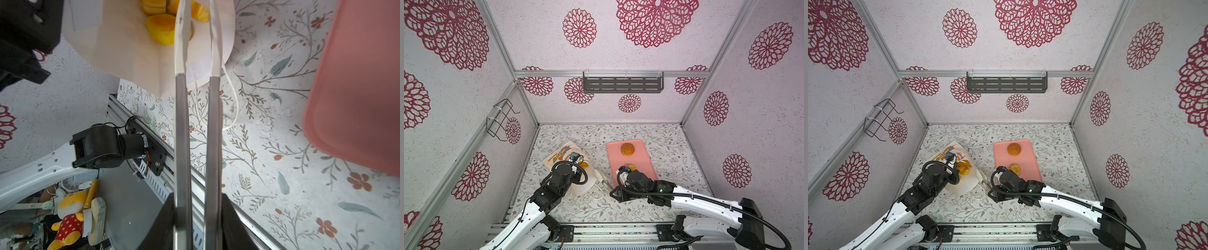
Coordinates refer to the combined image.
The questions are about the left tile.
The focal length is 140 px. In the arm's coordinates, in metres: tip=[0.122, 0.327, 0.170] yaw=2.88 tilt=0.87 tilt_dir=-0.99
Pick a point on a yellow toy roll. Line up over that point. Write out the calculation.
Yellow toy roll: at (161, 30)
Going straight down, the gripper lands at: (264, 163)
Offset right in the image: about -0.158 m
Offset up in the image: about 0.225 m
Image right, in the arm's axes = (cos(yaw), sin(yaw)) = (cos(2.88), sin(2.88)) = (-0.966, 0.259)
Image up, in the arm's axes = (-sin(yaw), cos(yaw)) = (-0.259, -0.966)
Move = offset right * image right + offset up * image up = -0.158 * (-0.966, 0.259) + 0.225 * (-0.259, -0.966) = (0.094, -0.258) m
Goal = tip + move = (0.122, 0.327) + (0.094, -0.258) = (0.216, 0.069) m
Distance to move = sqrt(0.094^2 + (-0.258)^2) = 0.275 m
Lined up before the move (within 0.02 m)? 0.275 >= 0.02, so no
